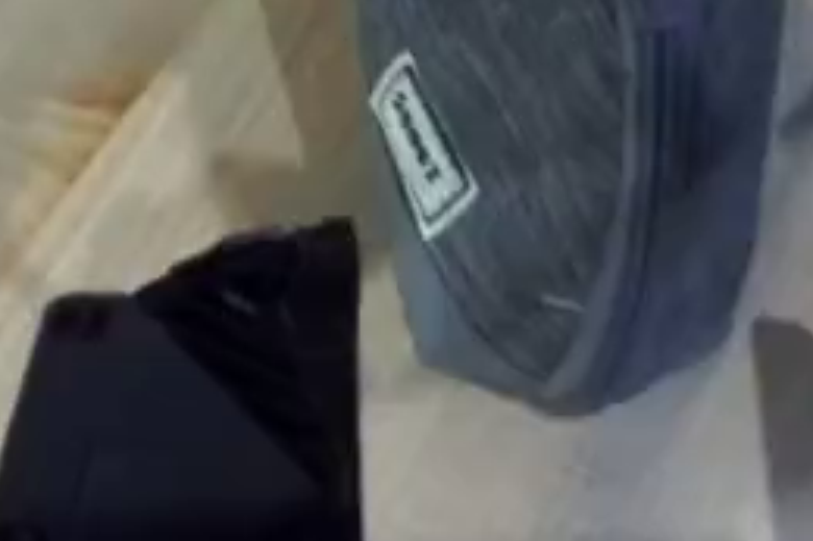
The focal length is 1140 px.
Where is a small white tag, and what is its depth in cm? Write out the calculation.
Pixel: (439, 182)
Edge pixels: (392, 65), (453, 219)
Span in pixels = sqrt((453 - 392)^2 + (219 - 65)^2) = 166 px
True span: about 3.8 cm
Distance = focal length * true span / span in pixels = 1140 * 3.8 / 166 = 26.1 cm
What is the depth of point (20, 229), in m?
0.284
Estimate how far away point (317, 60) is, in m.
0.303
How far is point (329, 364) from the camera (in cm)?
16.5
